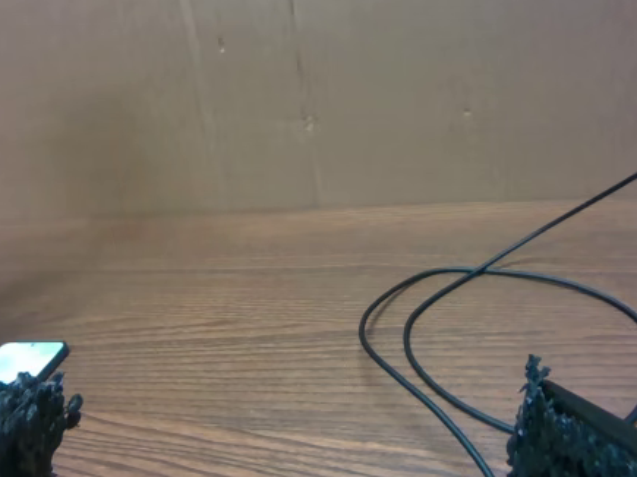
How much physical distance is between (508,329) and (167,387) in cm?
27.6

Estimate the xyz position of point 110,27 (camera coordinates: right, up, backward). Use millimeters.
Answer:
(-276, 281, -607)

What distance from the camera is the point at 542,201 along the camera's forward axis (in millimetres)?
586

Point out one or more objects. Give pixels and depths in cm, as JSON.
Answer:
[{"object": "brown cardboard wall", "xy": [297, 85], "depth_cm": 59.1}]

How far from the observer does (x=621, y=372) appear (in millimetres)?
334

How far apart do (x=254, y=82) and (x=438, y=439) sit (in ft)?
1.534

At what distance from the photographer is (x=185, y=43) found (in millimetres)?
596

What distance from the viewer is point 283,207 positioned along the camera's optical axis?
0.669 metres

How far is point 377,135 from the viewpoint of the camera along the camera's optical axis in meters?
0.596

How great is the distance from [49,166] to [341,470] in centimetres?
66.8

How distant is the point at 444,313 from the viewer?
0.415 m

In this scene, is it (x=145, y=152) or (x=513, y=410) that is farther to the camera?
(x=145, y=152)

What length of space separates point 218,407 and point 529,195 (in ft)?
1.459

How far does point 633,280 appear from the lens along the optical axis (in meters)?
0.424

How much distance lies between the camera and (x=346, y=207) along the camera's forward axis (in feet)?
2.126

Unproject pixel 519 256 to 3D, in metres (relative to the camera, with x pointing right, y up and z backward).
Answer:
(0.198, -0.018, -0.482)

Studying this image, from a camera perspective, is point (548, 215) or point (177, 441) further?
point (548, 215)

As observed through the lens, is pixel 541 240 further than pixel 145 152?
No
